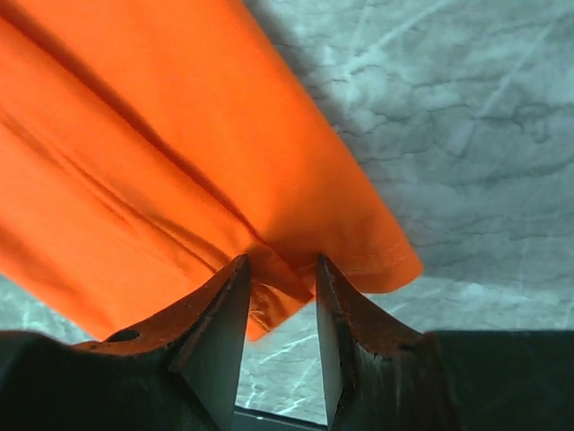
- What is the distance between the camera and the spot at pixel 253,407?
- 24.7 cm
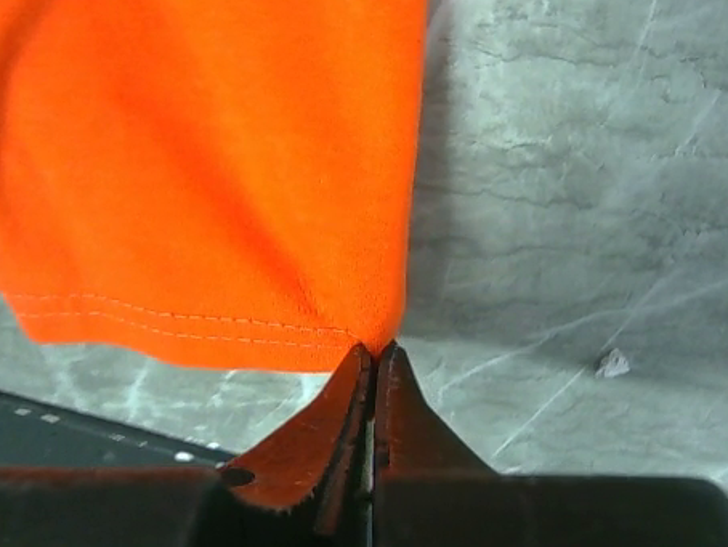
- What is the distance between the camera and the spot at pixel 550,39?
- 11.8 cm
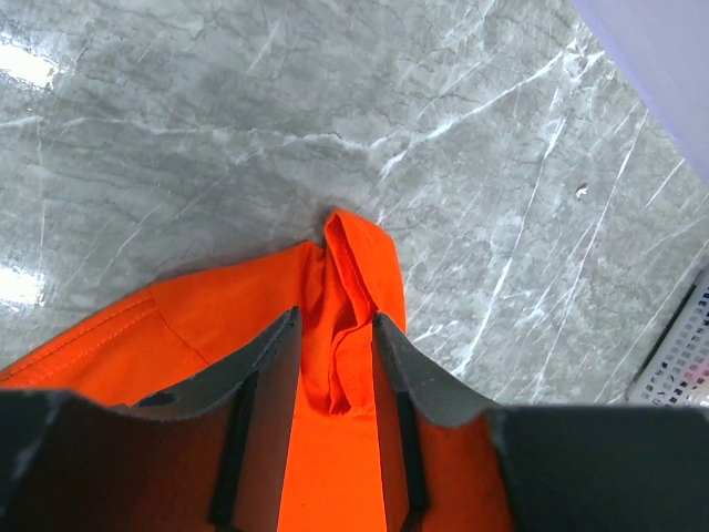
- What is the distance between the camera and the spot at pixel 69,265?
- 19.5 cm
